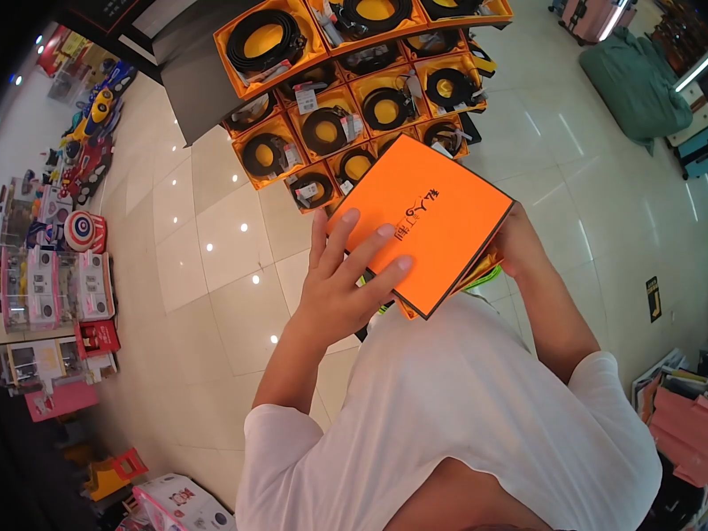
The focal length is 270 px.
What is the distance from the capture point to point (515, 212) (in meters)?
0.28

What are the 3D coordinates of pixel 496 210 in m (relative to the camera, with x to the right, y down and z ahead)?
(0.137, -0.055, 0.234)

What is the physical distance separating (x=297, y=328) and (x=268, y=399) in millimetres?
146

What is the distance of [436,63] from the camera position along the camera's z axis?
0.49m

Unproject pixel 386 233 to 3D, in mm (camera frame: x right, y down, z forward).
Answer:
(30, -30, 252)

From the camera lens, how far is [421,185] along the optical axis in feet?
0.86

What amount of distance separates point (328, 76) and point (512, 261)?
0.55 meters

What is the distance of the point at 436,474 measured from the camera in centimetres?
15.6

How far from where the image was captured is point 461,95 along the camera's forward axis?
0.54m

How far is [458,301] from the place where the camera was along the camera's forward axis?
0.38 m

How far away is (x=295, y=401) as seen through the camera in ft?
1.19

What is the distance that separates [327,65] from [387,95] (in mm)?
161

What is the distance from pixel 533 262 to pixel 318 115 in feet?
1.80

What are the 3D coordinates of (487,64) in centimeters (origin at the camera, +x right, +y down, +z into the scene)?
(49.0, -79.5, 74.2)

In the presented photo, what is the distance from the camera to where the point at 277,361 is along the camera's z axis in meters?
0.33

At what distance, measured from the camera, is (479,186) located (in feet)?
0.79

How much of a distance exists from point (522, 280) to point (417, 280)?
6.18 inches
